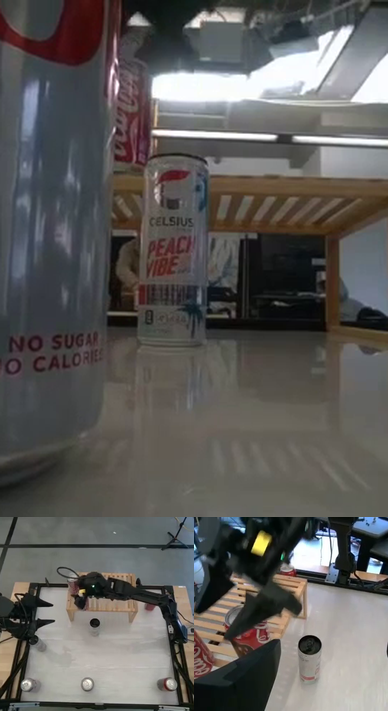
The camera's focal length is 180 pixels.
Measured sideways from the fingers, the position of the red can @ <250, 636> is twelve centimetres left.
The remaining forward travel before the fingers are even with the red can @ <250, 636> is sixteen centimetres.
